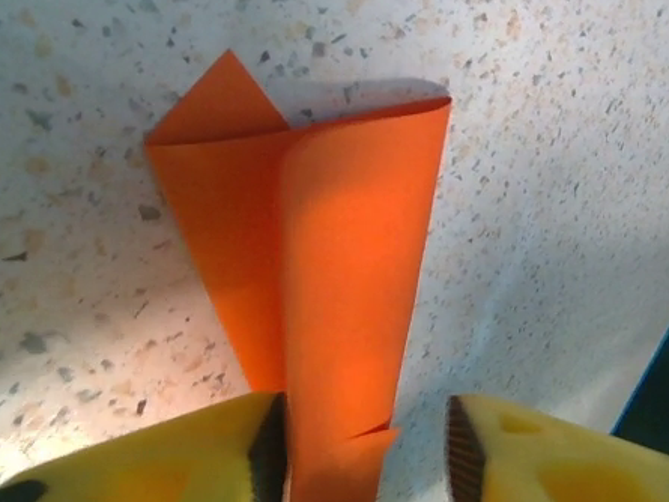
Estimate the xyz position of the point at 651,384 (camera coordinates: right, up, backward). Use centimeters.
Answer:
(35.2, -14.7, -64.4)

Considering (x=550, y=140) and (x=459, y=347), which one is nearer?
(x=550, y=140)

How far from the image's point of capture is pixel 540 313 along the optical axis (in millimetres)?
258

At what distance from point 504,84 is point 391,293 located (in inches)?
2.45

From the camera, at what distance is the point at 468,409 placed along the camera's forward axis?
8.1cm

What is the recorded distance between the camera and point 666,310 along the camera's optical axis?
499 mm

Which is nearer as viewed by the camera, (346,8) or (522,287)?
(346,8)

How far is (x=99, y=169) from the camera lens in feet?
0.283

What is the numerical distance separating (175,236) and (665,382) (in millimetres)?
676

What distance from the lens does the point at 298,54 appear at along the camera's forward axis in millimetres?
100

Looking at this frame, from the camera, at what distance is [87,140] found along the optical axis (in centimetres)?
8.3

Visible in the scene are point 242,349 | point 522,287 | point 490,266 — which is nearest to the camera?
point 242,349

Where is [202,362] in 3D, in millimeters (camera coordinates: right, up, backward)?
(-27, -23, -122)

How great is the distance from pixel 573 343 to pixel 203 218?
277 mm

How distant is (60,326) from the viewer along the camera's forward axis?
0.312ft

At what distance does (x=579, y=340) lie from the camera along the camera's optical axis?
33.1 centimetres

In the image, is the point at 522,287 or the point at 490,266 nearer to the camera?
the point at 490,266

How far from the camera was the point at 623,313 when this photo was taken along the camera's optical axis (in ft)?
1.237

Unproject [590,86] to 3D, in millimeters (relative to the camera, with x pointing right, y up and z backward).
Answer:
(84, 54, -185)

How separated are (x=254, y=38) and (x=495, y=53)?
0.237 ft

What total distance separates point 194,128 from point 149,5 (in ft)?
0.067

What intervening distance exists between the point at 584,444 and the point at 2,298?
0.267ft

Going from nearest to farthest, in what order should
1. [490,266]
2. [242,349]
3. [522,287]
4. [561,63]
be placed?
[242,349] < [561,63] < [490,266] < [522,287]
